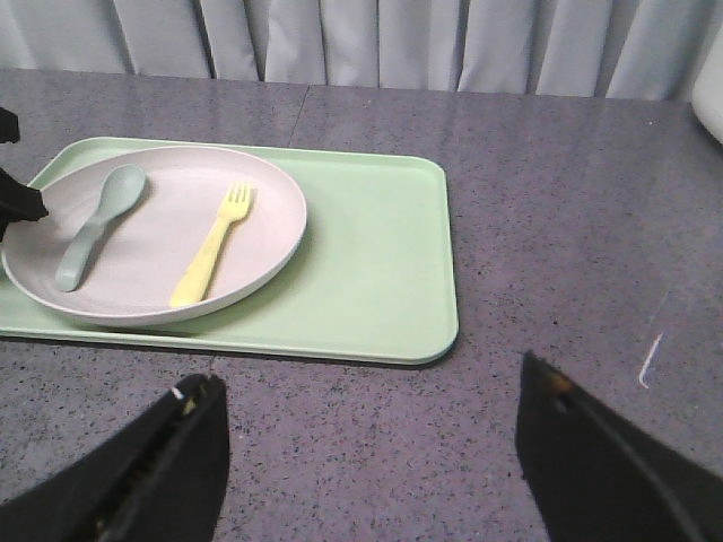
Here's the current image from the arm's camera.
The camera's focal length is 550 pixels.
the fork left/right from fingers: 0.127m left.
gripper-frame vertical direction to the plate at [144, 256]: Down.
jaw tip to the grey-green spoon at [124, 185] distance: 0.443m.
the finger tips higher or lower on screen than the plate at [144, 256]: Lower.
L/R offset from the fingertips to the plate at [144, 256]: 0.176m left.
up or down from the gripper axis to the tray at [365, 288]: Down.
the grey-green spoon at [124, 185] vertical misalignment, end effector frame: 0.043m down.
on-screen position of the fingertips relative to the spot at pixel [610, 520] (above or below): Above.
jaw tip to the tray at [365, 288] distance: 0.308m.
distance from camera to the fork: 0.410m.
